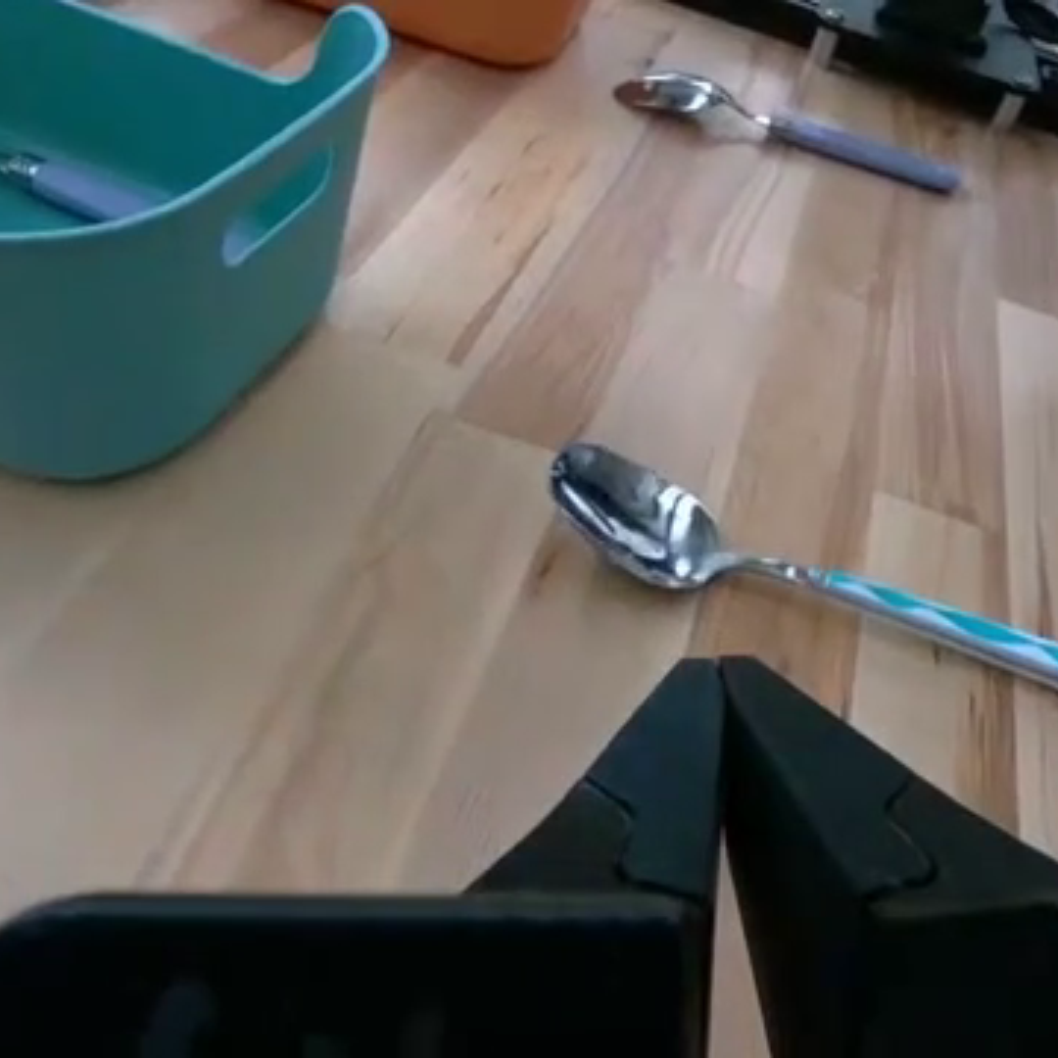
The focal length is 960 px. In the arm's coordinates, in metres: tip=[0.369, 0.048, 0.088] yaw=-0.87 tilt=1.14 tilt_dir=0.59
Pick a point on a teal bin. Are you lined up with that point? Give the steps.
Teal bin: pixel (19, 268)
Where the gripper would land, going straight down: (577, 1002)
Gap right in the image ≈ -0.119 m
Gap up in the image ≈ 0.091 m
Image right, in the arm's axes = (cos(yaw), sin(yaw)) = (cos(-0.87), sin(-0.87)) = (0.645, -0.764)
Image up, in the arm's axes = (-sin(yaw), cos(yaw)) = (0.764, 0.645)
Move = gap right × image right + gap up × image up = -0.119 × (0.645, -0.764) + 0.091 × (0.764, 0.645) = (-0.007, 0.150) m
New position = tip + move = (0.369, 0.048) + (-0.007, 0.150) = (0.362, 0.198) m
Distance to move = √((-0.007)² + 0.150²) = 0.150 m
Lined up (within 0.02 m)? 0.150 ≥ 0.02, so no
